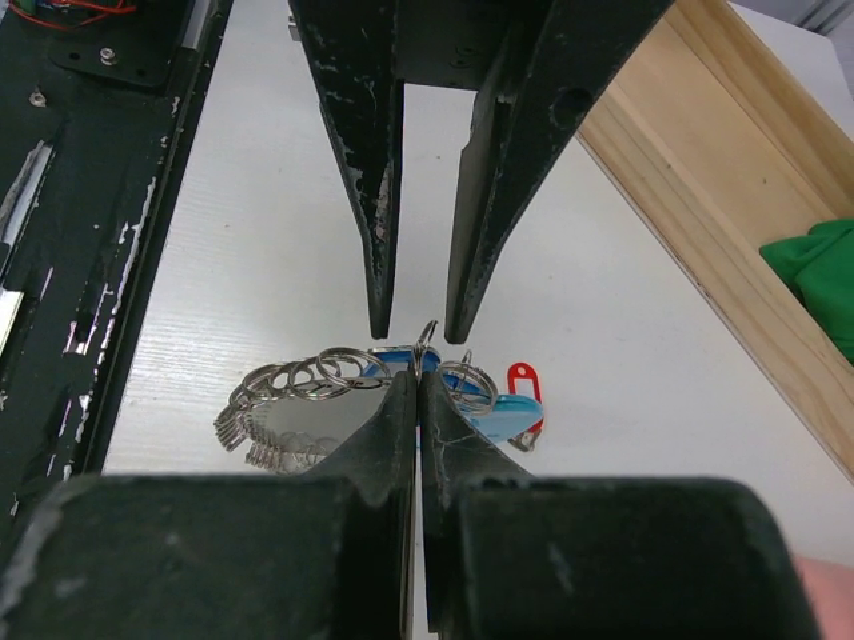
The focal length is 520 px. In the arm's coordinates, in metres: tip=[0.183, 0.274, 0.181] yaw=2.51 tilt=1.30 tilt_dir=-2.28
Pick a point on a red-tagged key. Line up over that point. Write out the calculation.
Red-tagged key: at (523, 380)
Going straight down, the gripper lands at: (333, 461)
Error right in the image: about 0.124 m
Error up in the image: about 0.058 m
Image right, in the arm's axes = (cos(yaw), sin(yaw)) = (cos(2.51), sin(2.51)) = (-0.807, 0.590)
Image up, in the arm's axes = (-sin(yaw), cos(yaw)) = (-0.590, -0.807)
Move = error right * image right + error up * image up = 0.124 * (-0.807, 0.590) + 0.058 * (-0.590, -0.807) = (-0.134, 0.026) m
New position = tip + move = (0.183, 0.274) + (-0.134, 0.026) = (0.049, 0.300) m
Distance to move = sqrt((-0.134)^2 + 0.026^2) = 0.136 m
Lined up already (within 0.02 m)? 0.136 >= 0.02, so no
